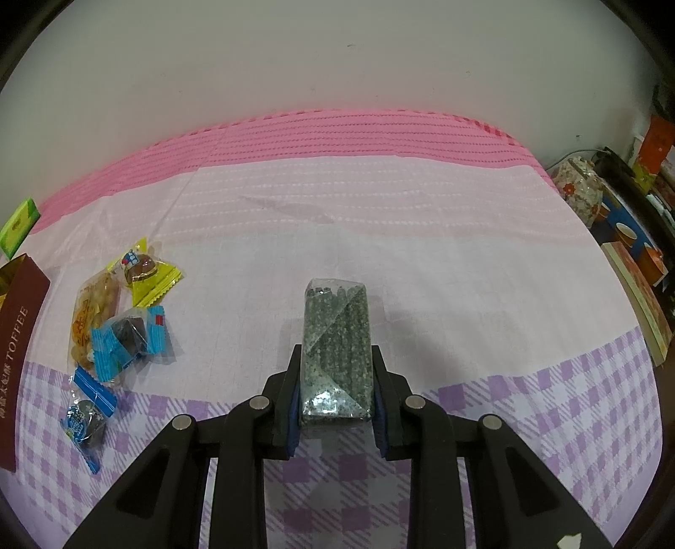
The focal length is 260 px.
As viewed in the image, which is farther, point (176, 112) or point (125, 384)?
point (176, 112)

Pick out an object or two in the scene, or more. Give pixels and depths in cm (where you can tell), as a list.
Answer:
- dark green seaweed bar (338, 338): 10.0 cm
- floral pot (580, 190)

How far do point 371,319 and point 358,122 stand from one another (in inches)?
11.85

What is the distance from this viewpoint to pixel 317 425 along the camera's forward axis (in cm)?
8.6

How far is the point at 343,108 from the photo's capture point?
338mm

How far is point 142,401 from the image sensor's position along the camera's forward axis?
0.350ft

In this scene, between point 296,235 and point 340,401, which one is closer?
point 340,401

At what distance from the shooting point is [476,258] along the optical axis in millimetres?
172

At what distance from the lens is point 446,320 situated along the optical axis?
14.2 centimetres

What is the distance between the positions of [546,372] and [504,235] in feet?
0.401

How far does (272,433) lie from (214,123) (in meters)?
0.441

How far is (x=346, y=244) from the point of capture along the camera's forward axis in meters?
0.177

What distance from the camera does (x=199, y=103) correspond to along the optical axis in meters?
0.294

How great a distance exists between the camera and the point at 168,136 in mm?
321

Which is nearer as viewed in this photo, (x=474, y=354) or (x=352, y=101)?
(x=474, y=354)

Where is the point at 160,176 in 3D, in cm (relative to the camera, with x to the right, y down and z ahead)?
(-22.6, -14.2, 25.5)

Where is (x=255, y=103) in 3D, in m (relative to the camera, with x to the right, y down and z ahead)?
(-0.126, -0.285, 0.315)

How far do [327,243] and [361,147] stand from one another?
0.547 feet
